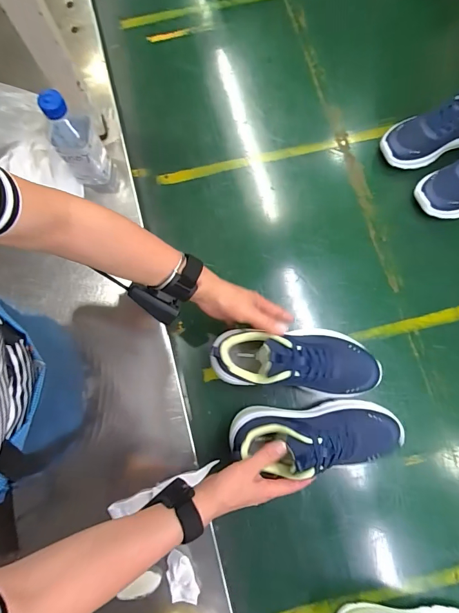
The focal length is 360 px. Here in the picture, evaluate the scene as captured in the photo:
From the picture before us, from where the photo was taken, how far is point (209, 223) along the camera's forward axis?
63.5cm

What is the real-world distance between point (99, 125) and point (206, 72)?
245 millimetres

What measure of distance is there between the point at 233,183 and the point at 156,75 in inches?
10.76

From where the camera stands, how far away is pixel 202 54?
692 millimetres

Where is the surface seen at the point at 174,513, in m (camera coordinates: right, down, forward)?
(-0.060, 0.224, 0.391)

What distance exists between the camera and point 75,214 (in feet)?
1.170

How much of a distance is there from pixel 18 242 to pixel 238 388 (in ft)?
1.197

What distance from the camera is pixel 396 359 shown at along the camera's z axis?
0.565 m

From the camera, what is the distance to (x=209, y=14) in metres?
0.718

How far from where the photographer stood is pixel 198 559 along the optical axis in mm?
498

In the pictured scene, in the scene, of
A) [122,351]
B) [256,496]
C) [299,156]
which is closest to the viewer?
[256,496]

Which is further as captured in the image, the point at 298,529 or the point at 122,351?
the point at 122,351

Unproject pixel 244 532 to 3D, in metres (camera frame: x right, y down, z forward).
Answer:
(0.021, 0.324, 0.519)

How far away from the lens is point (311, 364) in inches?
18.25

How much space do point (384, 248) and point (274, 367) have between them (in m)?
0.312

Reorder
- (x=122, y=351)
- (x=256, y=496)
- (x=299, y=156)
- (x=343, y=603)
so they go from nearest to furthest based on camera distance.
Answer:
(x=256, y=496) → (x=343, y=603) → (x=299, y=156) → (x=122, y=351)

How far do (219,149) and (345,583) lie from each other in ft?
2.342

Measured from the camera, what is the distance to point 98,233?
0.372m

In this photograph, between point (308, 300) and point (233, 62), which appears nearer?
point (308, 300)

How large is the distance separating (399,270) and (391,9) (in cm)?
54.8

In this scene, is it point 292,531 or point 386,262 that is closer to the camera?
point 292,531

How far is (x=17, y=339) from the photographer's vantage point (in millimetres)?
479

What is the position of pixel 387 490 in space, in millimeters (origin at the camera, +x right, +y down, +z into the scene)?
(233, 270, 531)
